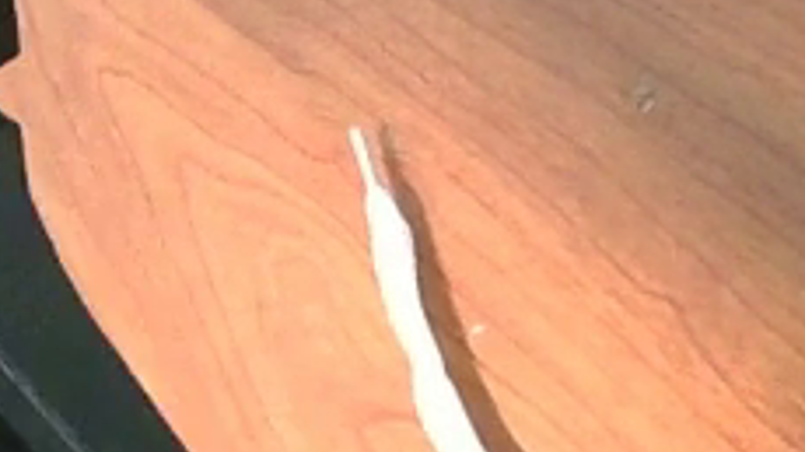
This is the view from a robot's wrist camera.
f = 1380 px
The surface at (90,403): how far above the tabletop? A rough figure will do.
~5 inches
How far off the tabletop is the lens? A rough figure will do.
~7 inches
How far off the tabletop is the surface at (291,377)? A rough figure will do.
~0 inches
